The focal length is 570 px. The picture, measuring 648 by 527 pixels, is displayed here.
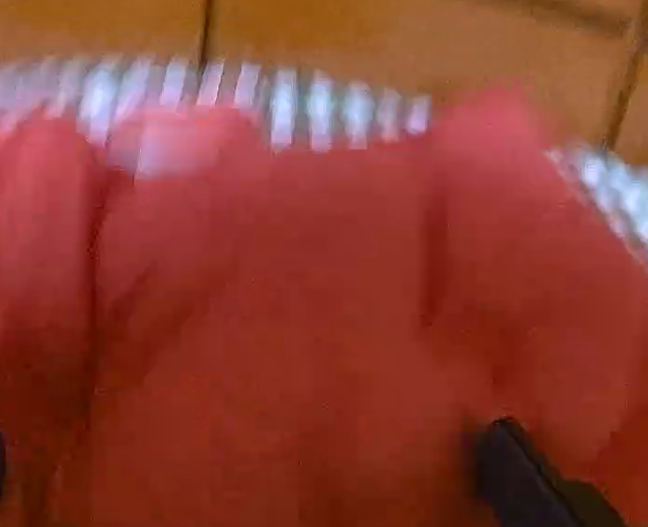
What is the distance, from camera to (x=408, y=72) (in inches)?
19.19

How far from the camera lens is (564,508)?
0.259ft

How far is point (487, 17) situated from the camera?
1.507 feet

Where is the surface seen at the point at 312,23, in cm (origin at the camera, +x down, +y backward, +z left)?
(-20.4, -45.6, 0.5)

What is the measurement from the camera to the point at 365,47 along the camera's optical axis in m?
0.472

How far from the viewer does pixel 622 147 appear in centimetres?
53.9

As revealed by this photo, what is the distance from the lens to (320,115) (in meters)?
0.452

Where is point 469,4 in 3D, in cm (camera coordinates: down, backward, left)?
(-22.4, -45.2, -13.4)

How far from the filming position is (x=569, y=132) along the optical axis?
526 mm

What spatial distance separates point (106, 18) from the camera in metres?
0.442

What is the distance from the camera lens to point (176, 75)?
471mm

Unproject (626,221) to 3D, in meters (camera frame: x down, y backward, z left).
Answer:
(-0.032, -0.401, -0.239)
